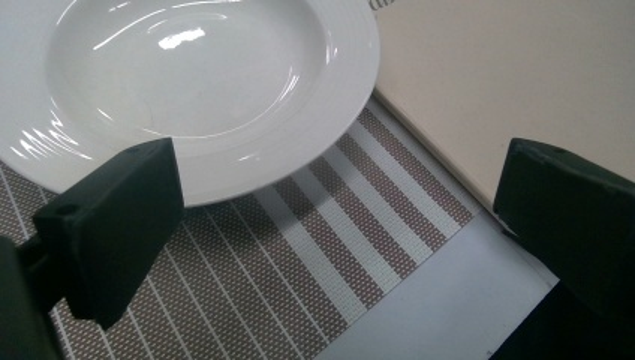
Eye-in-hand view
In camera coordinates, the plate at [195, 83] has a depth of 20.0cm.
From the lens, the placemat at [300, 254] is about 16.2cm away.
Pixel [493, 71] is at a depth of 22.8cm.
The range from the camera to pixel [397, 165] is 19.0cm.
